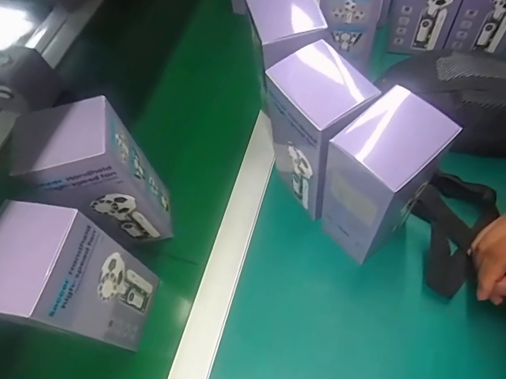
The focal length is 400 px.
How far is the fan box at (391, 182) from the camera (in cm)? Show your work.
Opposite edges: (430, 104), (330, 237)
True span ≈ 15.3 cm
Span in the image = √((430 − 330)² + (237 − 104)²) = 166 px
Depth = focal length × true span ÷ span in the image = 400 × 15.3 ÷ 166 = 36.9 cm
